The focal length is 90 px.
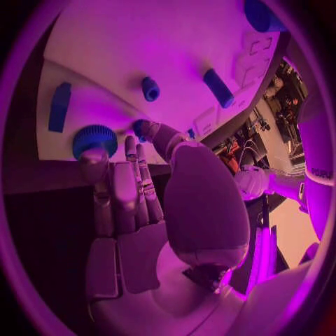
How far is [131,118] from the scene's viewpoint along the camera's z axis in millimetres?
109

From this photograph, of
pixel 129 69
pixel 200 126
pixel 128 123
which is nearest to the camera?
pixel 129 69

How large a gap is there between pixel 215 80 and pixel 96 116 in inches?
5.15

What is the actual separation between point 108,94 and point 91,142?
0.05m

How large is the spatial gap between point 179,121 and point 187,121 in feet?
0.07

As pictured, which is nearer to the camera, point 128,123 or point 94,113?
point 94,113

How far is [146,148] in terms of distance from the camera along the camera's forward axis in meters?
0.20

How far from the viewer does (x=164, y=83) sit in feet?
0.28

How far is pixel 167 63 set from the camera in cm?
6.4

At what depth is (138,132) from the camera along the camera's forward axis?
0.12 m

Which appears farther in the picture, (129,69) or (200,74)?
(200,74)

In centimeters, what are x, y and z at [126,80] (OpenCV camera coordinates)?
(-3.3, -6.1, 6.5)

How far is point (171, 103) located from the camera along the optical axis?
0.12 metres

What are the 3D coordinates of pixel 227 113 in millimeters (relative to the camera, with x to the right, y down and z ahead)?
(181, -128, 224)

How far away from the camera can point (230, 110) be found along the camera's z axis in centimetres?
20.7

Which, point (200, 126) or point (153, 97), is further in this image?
point (200, 126)

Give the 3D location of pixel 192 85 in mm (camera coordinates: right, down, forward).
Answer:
(34, -83, 98)

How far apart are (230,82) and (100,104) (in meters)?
0.19

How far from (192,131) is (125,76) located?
18.1cm

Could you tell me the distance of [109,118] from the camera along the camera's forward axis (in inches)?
3.62

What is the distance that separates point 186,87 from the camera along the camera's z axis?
3.86 inches

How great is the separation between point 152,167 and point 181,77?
0.26m

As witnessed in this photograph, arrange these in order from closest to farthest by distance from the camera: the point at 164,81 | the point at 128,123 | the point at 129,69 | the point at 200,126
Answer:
the point at 129,69
the point at 164,81
the point at 128,123
the point at 200,126
